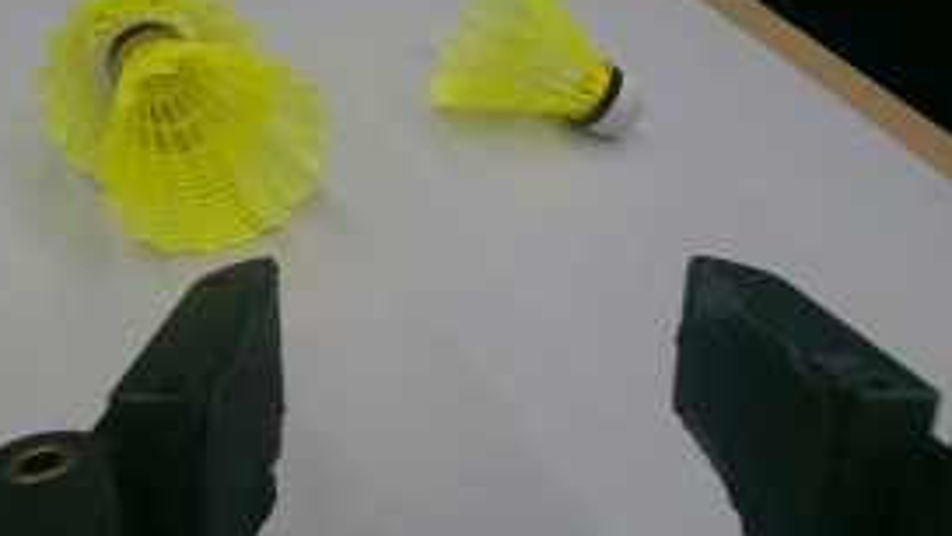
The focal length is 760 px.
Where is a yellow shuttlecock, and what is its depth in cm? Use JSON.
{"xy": [523, 64], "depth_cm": 27.8}
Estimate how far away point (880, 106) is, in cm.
44.1
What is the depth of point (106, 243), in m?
0.217
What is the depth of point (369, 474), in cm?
19.0
